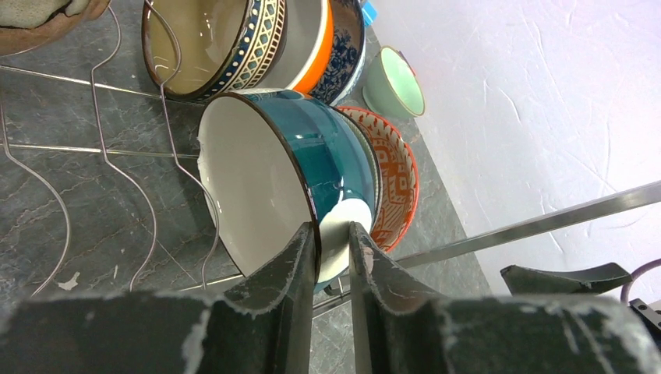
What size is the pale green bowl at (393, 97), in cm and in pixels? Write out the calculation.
Actual span ≈ 9.9 cm
Edge pixels: (375, 57), (403, 118)
Span in pixels = √((403 - 375)² + (118 - 57)²) = 67 px
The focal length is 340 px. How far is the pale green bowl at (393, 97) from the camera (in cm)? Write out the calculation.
Depth = focal length · actual span / span in pixels = 340 · 9.9 / 67 = 50.2 cm
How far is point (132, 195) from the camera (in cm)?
22.5
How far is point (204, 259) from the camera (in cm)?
24.6
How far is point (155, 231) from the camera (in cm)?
22.6
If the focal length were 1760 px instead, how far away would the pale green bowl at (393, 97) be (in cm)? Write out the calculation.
Depth = focal length · actual span / span in pixels = 1760 · 9.9 / 67 = 260.1 cm
